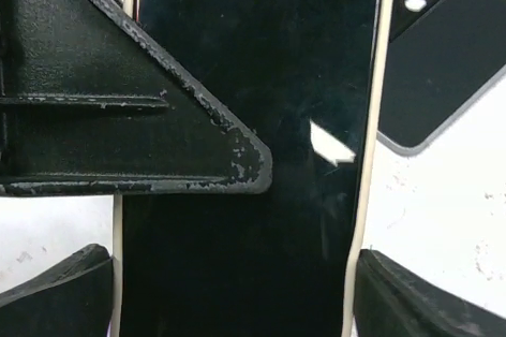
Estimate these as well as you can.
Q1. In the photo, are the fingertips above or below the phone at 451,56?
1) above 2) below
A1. 2)

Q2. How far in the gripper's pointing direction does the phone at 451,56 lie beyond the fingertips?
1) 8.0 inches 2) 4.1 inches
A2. 1)

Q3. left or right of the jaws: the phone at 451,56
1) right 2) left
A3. 1)

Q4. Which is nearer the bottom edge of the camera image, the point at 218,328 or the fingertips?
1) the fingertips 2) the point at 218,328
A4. 2)

